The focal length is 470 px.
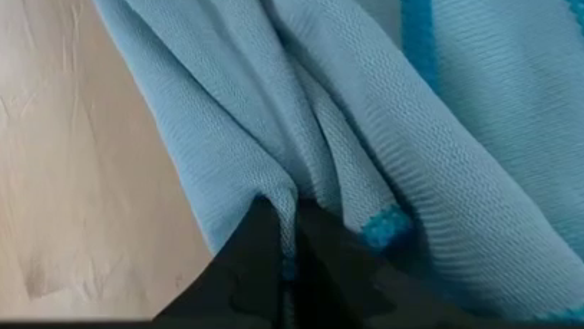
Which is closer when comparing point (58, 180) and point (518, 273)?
point (518, 273)

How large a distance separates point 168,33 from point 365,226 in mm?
68

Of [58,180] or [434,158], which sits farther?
[58,180]

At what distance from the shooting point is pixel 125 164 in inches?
5.31

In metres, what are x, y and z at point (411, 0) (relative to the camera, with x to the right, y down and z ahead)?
(0.027, -0.037, 0.106)

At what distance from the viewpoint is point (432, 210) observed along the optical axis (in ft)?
0.326

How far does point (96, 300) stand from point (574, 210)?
0.434 ft

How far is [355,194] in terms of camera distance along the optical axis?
0.104m

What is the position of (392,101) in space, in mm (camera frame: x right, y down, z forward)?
(21, -13, 100)

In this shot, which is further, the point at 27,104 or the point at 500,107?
the point at 27,104

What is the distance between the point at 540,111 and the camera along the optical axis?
0.102 meters

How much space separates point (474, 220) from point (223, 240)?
0.056 metres

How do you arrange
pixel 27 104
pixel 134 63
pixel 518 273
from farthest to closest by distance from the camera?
pixel 27 104 > pixel 134 63 > pixel 518 273

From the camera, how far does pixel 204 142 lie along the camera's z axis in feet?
0.372

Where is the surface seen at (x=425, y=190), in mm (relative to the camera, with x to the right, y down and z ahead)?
(27, 5, 99)

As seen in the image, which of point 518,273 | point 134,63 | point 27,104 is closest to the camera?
point 518,273

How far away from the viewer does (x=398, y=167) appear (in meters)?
0.101

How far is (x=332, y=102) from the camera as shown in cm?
10.9

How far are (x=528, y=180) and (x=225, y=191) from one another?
6.6 centimetres

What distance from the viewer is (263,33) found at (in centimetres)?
11.1

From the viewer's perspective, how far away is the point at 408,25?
0.352 ft

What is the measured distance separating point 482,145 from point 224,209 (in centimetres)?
5.9
